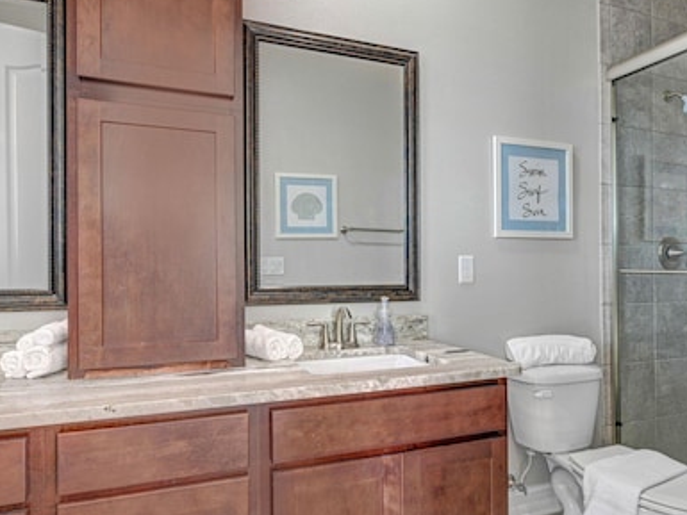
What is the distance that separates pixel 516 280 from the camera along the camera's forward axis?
2.42 metres

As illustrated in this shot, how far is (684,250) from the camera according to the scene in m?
2.56

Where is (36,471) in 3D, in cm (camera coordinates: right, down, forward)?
(-68, 47, 113)

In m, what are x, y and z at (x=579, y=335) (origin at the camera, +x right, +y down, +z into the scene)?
(1.13, 0.38, 2.57)

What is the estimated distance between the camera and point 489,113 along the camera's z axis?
7.75 feet

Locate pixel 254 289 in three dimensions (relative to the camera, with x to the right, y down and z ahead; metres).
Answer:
(-0.32, 0.12, 1.89)

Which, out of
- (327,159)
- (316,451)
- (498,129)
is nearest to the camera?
(316,451)

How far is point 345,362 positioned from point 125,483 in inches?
32.2

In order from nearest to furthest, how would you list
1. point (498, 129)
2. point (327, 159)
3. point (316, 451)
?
point (316, 451) → point (327, 159) → point (498, 129)

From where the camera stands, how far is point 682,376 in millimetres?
2604

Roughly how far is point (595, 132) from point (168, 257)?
2.18m

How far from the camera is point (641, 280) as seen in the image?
2621mm

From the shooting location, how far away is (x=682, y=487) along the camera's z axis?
1.80m

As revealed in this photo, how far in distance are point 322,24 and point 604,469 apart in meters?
1.96

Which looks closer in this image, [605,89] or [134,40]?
[134,40]

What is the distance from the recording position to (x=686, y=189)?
8.44 feet

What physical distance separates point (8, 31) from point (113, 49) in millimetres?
446

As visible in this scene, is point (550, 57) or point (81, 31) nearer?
point (81, 31)

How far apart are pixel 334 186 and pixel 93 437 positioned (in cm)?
122

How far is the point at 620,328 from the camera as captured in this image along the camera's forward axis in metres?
2.65

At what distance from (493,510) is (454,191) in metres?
1.25

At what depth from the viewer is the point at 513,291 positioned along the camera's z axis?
94.7 inches

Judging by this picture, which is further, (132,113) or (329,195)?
(329,195)
